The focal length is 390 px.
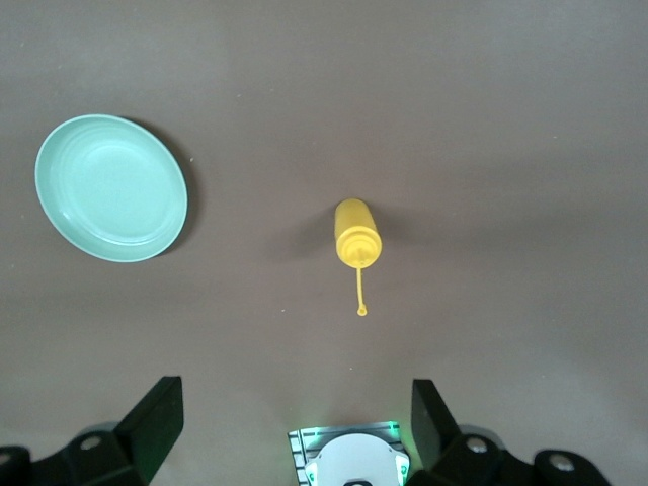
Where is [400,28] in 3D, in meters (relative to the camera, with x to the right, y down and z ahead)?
(0.088, -0.258, 0.464)

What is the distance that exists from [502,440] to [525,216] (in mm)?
420

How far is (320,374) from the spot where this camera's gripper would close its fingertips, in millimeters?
507

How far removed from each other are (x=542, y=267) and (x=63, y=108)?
2.278 feet

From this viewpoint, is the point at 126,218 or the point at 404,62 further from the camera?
the point at 126,218

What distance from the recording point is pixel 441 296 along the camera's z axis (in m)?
0.591

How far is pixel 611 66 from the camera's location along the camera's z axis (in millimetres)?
475

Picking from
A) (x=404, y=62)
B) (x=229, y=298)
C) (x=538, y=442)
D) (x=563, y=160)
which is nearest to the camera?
(x=404, y=62)

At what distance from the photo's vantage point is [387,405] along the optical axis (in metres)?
0.669

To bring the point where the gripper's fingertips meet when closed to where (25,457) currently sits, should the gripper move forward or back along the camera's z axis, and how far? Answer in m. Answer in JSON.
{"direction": "back", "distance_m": 0.054}

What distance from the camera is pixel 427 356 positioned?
2.071ft

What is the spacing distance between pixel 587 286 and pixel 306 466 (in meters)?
0.561

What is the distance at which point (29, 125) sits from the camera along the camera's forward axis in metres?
0.511

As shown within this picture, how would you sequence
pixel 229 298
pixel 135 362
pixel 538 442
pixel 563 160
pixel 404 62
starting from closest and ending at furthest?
1. pixel 404 62
2. pixel 563 160
3. pixel 229 298
4. pixel 135 362
5. pixel 538 442

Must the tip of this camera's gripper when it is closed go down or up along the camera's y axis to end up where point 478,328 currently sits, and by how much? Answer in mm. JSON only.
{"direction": "down", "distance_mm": 71}

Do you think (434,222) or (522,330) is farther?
(522,330)

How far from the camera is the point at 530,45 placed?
468mm

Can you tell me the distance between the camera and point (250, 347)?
63.0 centimetres

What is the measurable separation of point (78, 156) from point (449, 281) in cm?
54.4

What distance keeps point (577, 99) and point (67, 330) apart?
0.812 meters

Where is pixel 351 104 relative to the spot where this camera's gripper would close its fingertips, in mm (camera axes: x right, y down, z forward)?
(43, -237, 332)

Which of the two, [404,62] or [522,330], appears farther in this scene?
[522,330]

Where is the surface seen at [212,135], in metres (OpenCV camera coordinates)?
(-0.150, -0.144, 0.512)

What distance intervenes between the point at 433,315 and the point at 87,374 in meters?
0.581

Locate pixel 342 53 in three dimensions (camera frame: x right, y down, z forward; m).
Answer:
(0.020, -0.234, 0.475)

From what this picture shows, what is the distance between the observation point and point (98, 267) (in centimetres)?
58.3

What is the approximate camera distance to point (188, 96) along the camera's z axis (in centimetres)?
49.6
